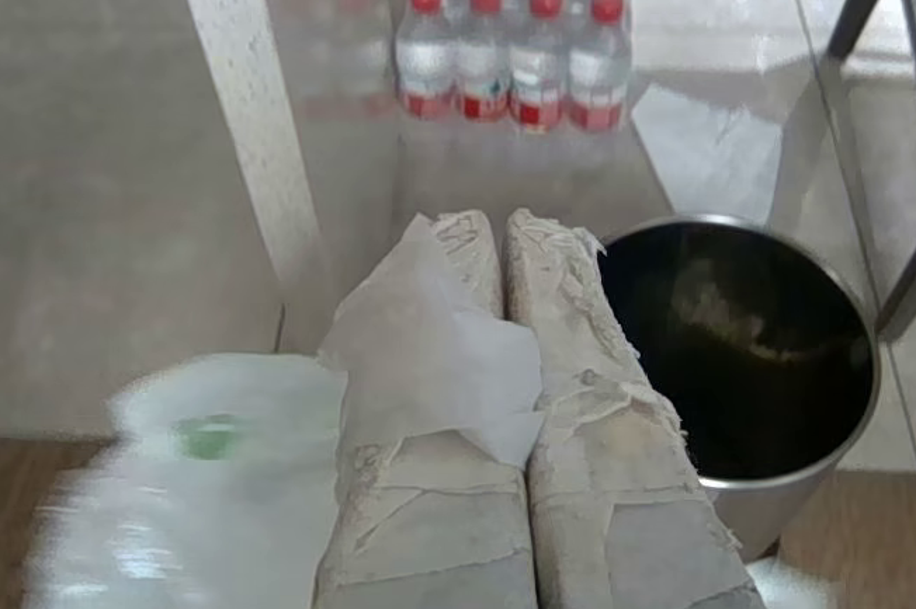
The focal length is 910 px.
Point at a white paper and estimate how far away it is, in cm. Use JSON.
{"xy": [711, 142], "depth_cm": 107.2}
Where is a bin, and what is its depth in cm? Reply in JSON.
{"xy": [735, 310], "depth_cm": 66.1}
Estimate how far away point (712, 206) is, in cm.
100.9
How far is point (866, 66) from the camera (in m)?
1.137
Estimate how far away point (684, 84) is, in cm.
113.4
